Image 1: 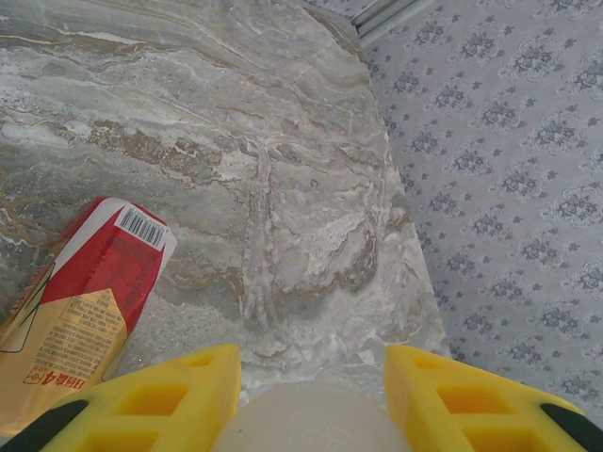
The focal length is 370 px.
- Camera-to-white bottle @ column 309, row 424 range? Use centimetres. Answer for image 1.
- It's roughly 7.1 centimeters from the lens.
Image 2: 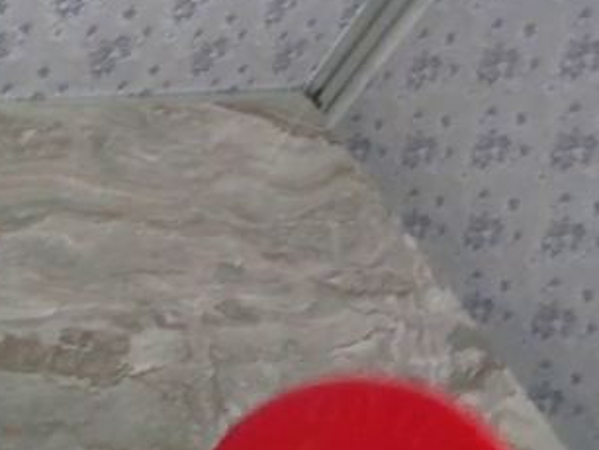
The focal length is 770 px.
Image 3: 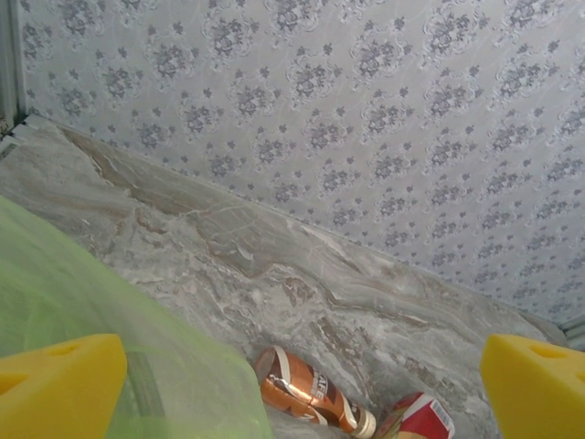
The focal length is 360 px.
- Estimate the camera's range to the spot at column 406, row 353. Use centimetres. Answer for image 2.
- Roughly 67.9 centimeters.
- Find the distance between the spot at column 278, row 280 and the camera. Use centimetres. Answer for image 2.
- Its depth is about 65.2 centimeters.
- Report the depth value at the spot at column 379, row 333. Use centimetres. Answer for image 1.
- It's 50.8 centimeters away.
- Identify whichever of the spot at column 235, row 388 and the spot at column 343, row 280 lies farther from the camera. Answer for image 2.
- The spot at column 343, row 280, I'd say.
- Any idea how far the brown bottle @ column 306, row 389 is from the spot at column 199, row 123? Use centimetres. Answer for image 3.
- Looks like 39.0 centimeters.
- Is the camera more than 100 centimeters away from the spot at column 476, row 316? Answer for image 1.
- no
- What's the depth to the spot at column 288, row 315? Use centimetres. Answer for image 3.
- Maybe 51.1 centimeters.
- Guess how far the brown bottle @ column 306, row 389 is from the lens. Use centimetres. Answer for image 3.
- Maybe 39.4 centimeters.
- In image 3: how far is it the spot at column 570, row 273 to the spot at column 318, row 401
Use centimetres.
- approx 62.9 centimeters
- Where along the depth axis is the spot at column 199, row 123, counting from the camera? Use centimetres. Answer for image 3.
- I'd say 53.2 centimeters.
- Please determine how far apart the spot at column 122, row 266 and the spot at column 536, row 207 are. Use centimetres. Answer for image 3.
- Roughly 64.4 centimeters.
